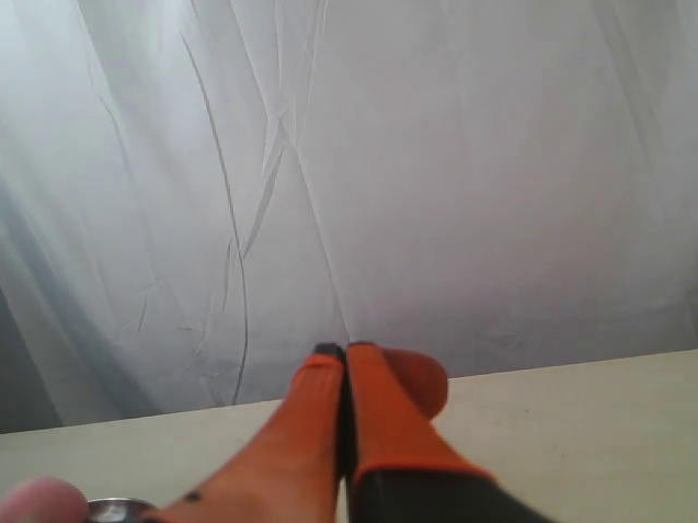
(1) is the spot at [109, 374] more distant from the lens than the spot at [585, 337]
Solution: yes
(2) How far back from the lens is the spot at [615, 307] in millimetres?
Solution: 764 mm
(3) Camera-to-spot at [561, 337] range in millimetres?
Solution: 792 mm
(4) I want to know how far the spot at [148, 439] is from the camera. [millimetres]
Solution: 769 mm
(5) how far away is the spot at [570, 260] from the camera in this shot
[millimetres]
Solution: 763 mm
(6) The spot at [545, 174] is how far from the camera in millimetres?
Solution: 743 mm
(7) Not the pixel distance, the real one: how far is the spot at [615, 307] from the spot at [570, 260] in millimetres?
Solution: 90 mm
